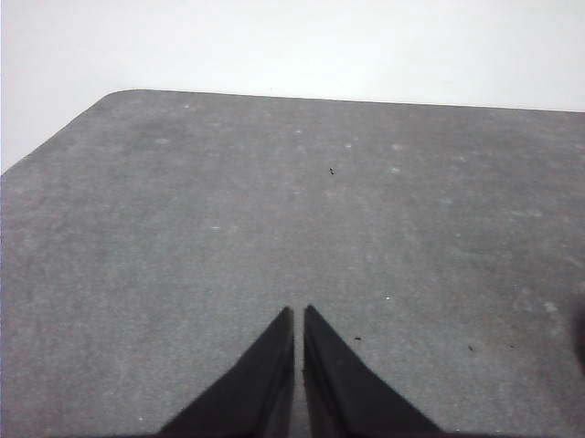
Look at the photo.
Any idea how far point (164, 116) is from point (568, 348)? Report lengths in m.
0.541 metres
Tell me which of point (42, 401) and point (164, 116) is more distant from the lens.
Point (164, 116)
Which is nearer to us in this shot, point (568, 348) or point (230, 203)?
Point (568, 348)
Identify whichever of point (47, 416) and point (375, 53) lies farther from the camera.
Point (375, 53)
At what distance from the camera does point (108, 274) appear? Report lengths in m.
0.308 metres
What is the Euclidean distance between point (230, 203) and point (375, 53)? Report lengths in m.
0.410 metres
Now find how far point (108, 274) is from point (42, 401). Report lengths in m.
0.104 metres
